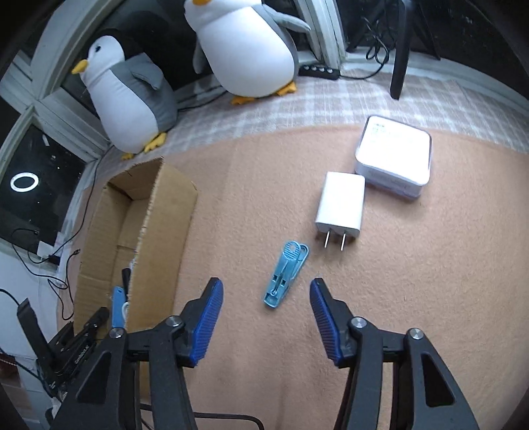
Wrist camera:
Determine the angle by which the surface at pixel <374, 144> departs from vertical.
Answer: about 89 deg
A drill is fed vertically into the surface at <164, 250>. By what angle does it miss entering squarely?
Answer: about 83 deg
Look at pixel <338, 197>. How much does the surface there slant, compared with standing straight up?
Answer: about 89 deg
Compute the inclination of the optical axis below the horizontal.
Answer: about 58 deg
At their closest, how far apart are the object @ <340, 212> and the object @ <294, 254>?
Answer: about 1.5 cm
